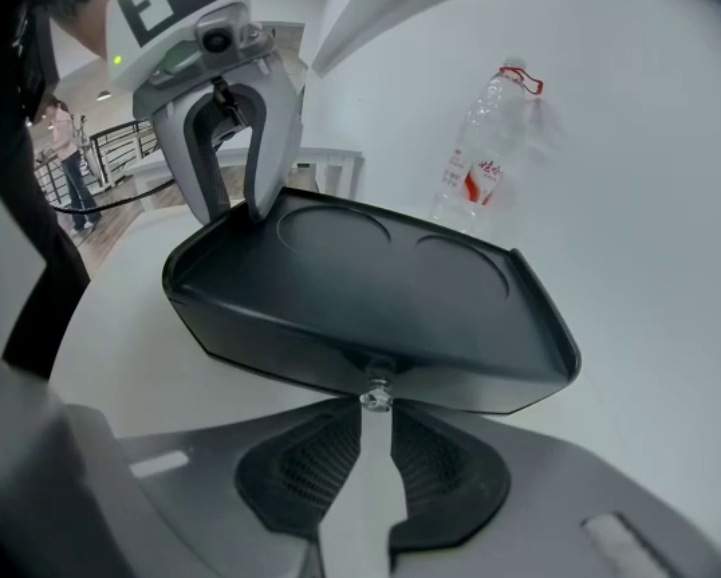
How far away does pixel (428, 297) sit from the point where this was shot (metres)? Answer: 0.124
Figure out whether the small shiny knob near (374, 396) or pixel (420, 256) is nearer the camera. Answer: small shiny knob near (374, 396)
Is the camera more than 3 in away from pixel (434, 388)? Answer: yes
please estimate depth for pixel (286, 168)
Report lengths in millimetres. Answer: 125
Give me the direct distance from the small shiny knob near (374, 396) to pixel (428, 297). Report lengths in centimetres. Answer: 6.9
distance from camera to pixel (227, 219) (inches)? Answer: 4.5
